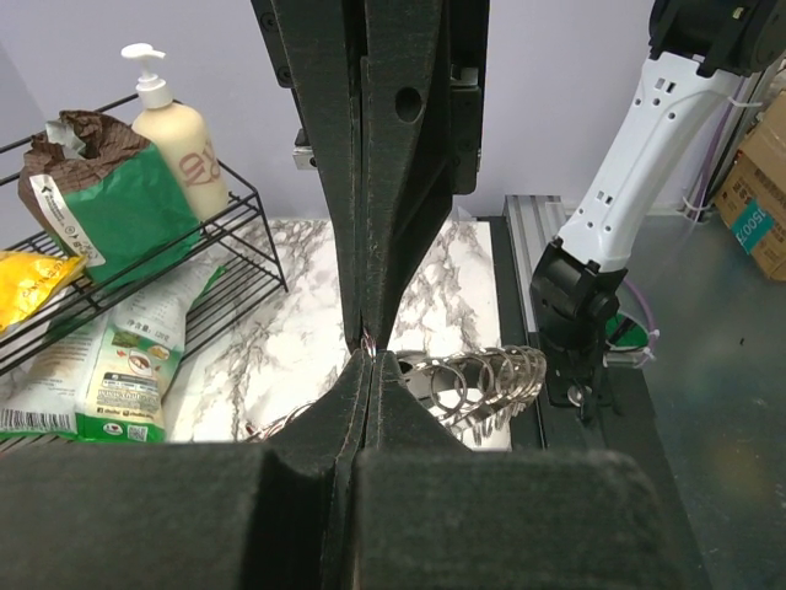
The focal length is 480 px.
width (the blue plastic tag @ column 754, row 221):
5.7 cm.
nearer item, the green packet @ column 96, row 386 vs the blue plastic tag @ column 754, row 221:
The green packet.
